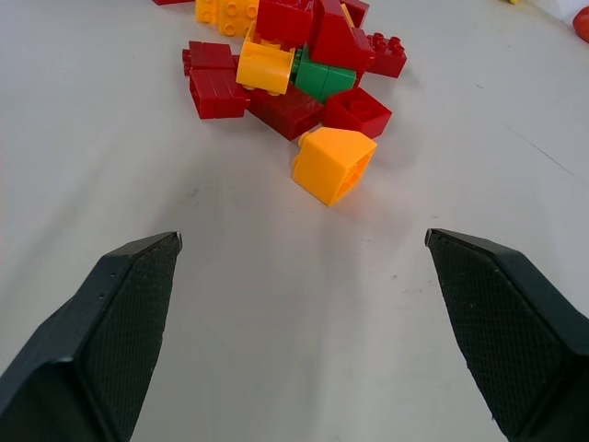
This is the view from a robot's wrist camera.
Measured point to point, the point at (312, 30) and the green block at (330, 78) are 3.0 cm apart.
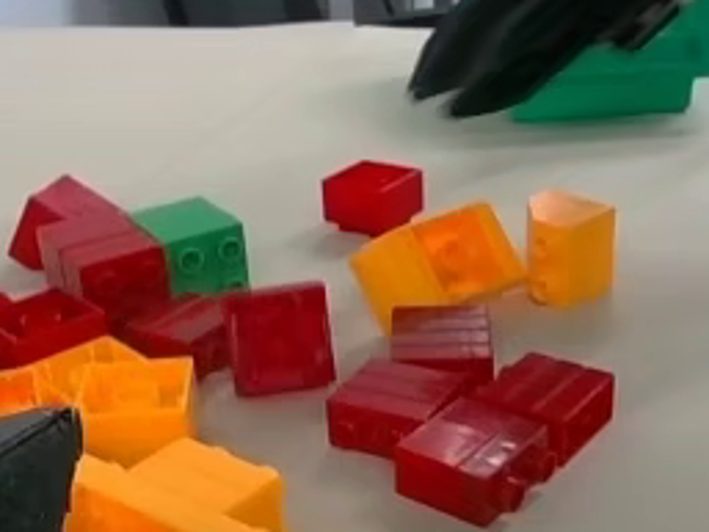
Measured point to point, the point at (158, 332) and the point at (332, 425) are 7.6 cm apart.
